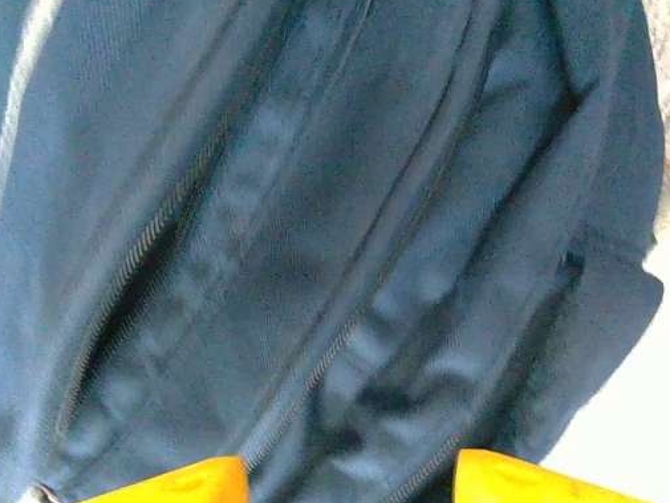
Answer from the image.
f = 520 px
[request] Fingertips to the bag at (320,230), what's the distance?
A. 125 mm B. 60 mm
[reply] B.
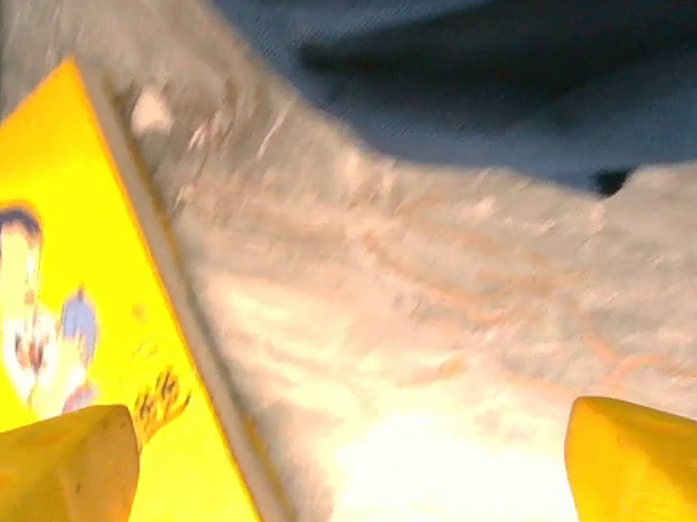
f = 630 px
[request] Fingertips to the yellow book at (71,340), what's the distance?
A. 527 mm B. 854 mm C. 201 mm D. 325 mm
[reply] C.
